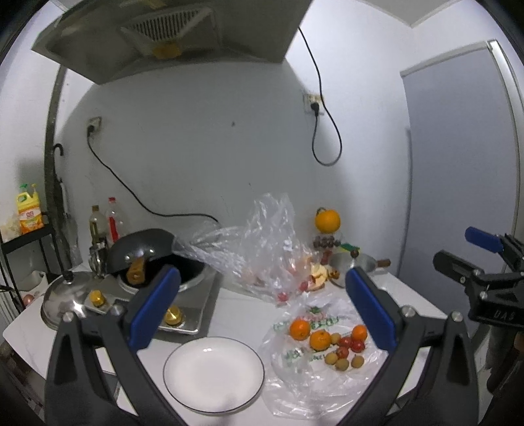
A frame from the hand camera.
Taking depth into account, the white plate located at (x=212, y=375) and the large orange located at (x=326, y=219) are 23.7 inches apart.
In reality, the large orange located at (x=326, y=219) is 3.8 inches wide.
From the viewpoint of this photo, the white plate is 10.4 inches away.
